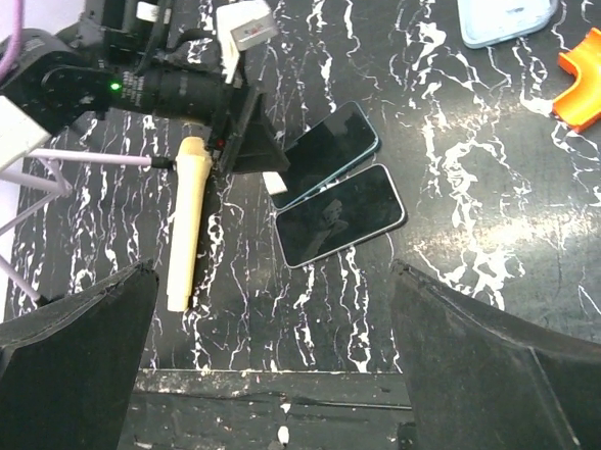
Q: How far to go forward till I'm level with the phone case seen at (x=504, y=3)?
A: 0.337 m more.
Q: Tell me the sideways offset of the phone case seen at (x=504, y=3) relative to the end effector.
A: It comes to 0.230 m right.
